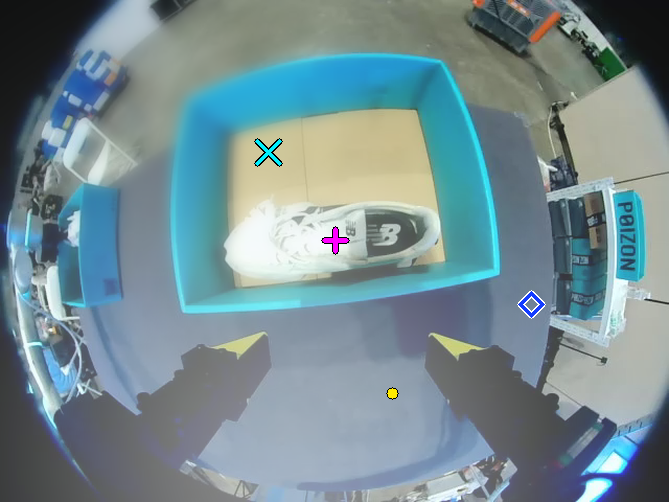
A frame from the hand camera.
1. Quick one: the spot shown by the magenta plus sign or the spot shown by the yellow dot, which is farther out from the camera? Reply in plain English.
That's the spot shown by the yellow dot.
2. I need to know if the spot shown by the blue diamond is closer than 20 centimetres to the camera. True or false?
false
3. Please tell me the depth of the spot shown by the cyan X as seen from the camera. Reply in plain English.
About 33.0 centimetres from the camera.
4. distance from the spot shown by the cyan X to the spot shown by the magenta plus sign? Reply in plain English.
Looks like 22.4 centimetres.
